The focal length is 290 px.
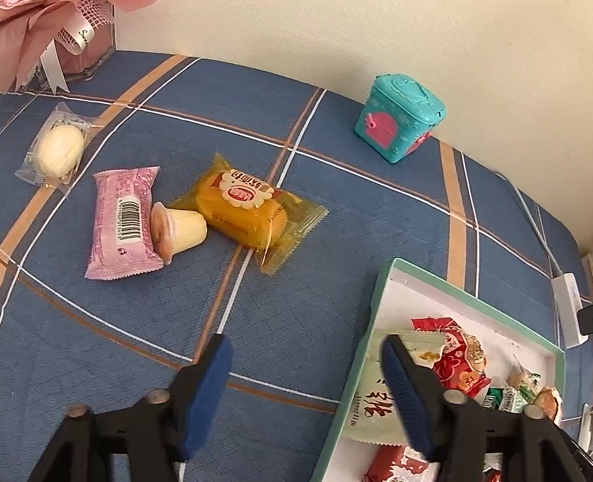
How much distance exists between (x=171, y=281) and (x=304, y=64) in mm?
343

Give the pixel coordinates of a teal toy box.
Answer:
(400, 117)

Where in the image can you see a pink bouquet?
[54,1]

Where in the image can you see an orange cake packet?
(244,210)

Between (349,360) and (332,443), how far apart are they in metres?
0.069

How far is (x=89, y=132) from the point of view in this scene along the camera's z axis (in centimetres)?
26.0

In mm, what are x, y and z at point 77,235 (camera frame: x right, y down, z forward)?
(-196, -9, 206)

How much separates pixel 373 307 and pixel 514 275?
24.1cm

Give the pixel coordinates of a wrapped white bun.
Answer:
[56, 153]

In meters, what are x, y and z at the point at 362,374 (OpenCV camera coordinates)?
(0.048, 0.097, 0.193)

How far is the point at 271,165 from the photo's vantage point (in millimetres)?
284

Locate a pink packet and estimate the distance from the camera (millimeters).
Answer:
[125,224], 187 millimeters

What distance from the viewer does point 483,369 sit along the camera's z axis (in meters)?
0.180

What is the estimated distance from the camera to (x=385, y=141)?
322 millimetres

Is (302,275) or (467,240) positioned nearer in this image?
(302,275)

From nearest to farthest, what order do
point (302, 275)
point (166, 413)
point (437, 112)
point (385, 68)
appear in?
point (166, 413), point (302, 275), point (437, 112), point (385, 68)

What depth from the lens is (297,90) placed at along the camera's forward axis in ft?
1.216

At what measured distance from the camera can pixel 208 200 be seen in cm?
21.3

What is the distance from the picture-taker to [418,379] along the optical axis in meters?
0.079

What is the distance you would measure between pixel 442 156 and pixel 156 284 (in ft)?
1.308

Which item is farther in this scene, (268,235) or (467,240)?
(467,240)

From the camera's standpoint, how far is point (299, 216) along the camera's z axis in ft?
0.741

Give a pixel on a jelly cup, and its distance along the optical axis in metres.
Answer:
(177,234), 0.205 metres
